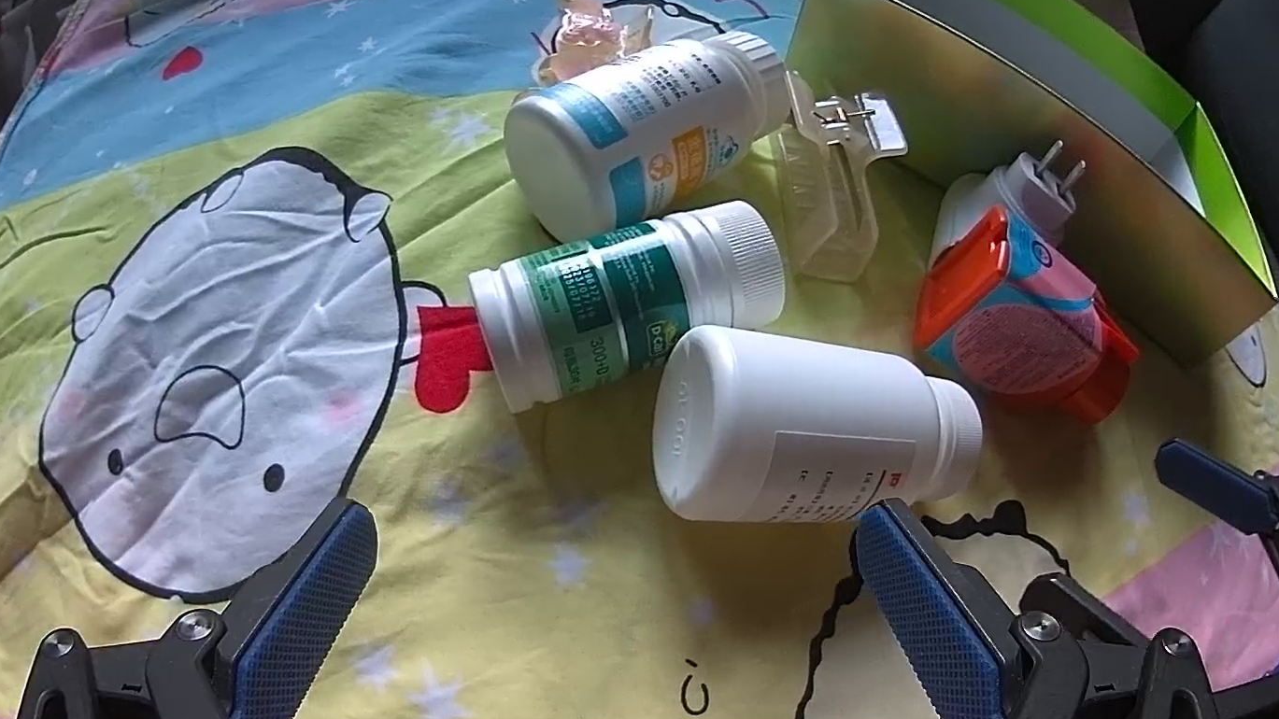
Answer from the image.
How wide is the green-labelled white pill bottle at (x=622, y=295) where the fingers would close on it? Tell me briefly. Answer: About 3.6 centimetres, judging by the image.
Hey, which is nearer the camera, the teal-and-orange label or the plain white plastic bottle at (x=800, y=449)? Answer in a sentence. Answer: It's the plain white plastic bottle.
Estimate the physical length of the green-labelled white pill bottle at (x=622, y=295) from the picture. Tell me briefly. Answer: around 8.0 centimetres
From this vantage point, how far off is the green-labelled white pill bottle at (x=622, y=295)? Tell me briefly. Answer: Roughly 13.9 centimetres.
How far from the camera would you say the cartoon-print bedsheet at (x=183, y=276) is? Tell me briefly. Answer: Looks like 15.8 centimetres.
